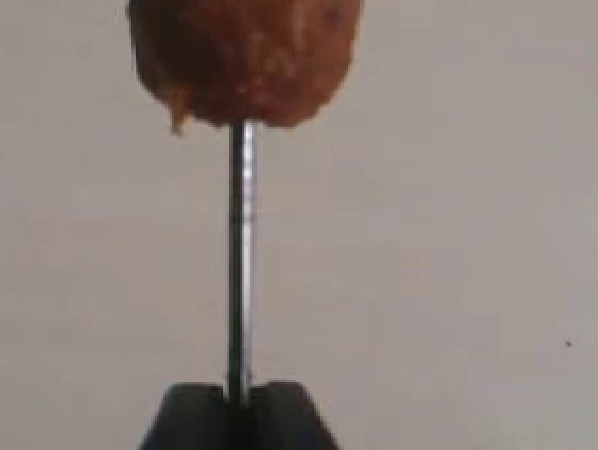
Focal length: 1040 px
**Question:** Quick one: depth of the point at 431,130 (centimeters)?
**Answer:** 29.1 cm

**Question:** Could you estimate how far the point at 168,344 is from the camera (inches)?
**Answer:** 10.9 in

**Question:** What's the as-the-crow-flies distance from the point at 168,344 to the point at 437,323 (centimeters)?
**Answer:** 7.4 cm

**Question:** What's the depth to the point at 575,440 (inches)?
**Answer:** 11.7 in

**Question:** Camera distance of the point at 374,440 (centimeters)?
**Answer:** 28.6 cm

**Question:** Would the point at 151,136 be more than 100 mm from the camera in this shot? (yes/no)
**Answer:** yes

